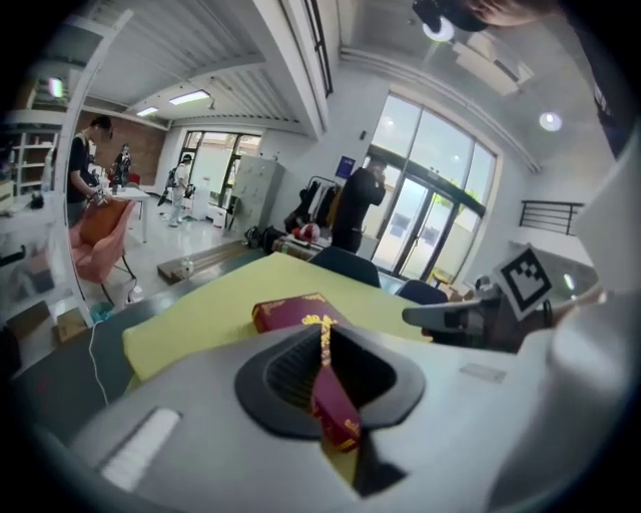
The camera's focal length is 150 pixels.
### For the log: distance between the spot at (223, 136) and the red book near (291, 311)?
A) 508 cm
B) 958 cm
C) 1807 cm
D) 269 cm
A

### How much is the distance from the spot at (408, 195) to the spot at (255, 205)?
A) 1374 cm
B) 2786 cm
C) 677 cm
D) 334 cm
D

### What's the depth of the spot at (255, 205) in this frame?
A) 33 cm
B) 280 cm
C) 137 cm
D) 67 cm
B

